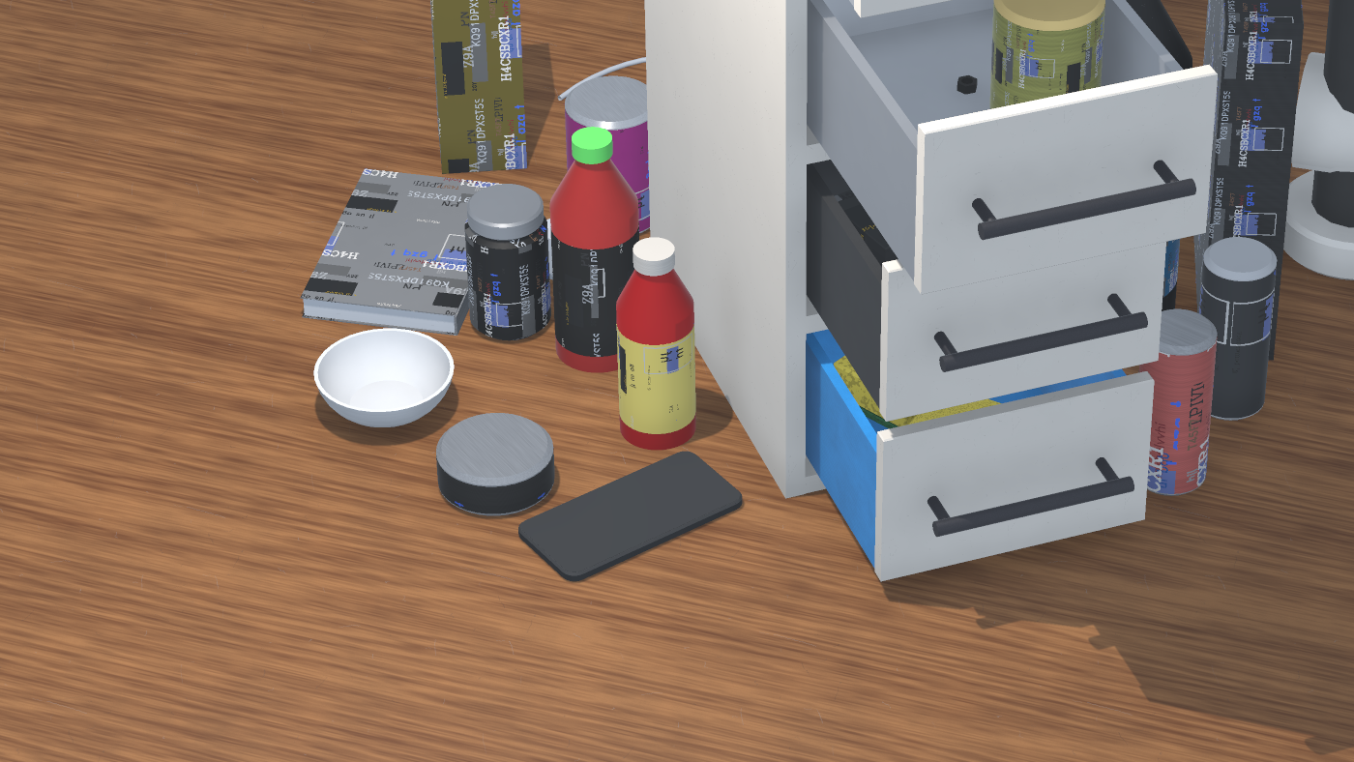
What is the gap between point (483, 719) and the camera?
107.58 inches

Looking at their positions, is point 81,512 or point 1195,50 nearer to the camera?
point 81,512

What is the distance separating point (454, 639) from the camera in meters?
2.800

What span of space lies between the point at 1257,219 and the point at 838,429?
0.370 meters

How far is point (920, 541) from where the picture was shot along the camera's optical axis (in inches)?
110.49

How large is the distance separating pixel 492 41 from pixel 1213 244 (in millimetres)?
618

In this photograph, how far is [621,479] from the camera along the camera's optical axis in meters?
2.928

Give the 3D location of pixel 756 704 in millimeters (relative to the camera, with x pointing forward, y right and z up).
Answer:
(2741, 54, -220)

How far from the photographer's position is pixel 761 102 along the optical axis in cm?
277.0

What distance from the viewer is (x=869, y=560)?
2837 millimetres

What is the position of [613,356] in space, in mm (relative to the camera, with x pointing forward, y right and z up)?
(3039, -48, 19)

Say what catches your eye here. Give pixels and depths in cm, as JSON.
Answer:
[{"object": "nut", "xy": [966, 84], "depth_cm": 278.4}, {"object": "bottle", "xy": [656, 351], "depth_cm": 291.4}]

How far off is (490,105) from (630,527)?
0.488 metres

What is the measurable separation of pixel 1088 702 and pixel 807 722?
192 millimetres

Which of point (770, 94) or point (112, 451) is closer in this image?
point (770, 94)

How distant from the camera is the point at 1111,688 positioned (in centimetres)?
274.8

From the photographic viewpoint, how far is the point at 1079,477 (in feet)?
9.259

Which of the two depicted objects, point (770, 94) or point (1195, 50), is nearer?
point (770, 94)
